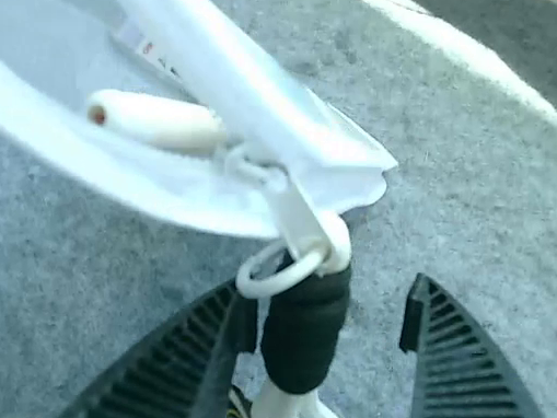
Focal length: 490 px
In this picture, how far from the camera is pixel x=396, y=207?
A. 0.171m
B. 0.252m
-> B
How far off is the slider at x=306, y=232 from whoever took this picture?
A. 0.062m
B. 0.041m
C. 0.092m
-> C
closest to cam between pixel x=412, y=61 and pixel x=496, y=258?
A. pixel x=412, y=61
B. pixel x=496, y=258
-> B
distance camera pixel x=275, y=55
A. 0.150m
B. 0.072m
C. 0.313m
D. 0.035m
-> C
